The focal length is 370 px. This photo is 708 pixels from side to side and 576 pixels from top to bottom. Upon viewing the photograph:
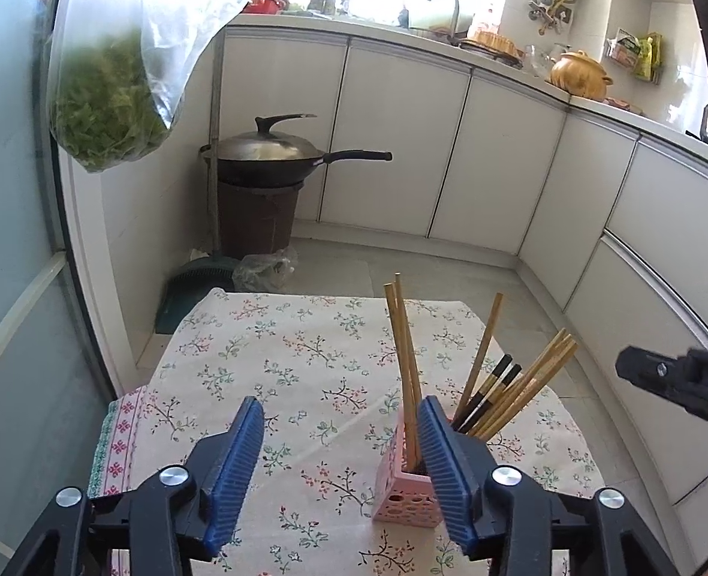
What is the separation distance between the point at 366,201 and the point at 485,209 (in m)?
0.451

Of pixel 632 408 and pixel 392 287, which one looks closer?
pixel 392 287

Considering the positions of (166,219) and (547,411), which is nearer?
(547,411)

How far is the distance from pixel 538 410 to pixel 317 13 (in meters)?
1.693

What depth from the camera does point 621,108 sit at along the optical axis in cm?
113.1

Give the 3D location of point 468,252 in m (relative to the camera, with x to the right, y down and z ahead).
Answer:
(0.454, -0.143, 1.418)

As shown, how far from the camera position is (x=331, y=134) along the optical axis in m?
1.118

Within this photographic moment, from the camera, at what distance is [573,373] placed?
38.97 inches

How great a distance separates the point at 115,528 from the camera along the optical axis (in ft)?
0.184

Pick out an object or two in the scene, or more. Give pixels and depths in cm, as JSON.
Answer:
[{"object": "lidded wok", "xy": [265, 154], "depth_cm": 85.8}]

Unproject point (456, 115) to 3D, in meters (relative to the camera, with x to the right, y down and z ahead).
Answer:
(0.341, -0.576, 1.103)

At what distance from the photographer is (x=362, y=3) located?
1.318 m

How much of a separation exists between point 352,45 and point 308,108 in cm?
25.0

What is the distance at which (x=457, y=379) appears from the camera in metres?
0.495

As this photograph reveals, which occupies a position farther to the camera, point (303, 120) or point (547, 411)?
point (303, 120)

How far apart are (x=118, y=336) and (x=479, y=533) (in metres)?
0.484

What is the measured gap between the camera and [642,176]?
0.763 m

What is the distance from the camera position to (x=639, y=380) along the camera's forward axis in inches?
5.68
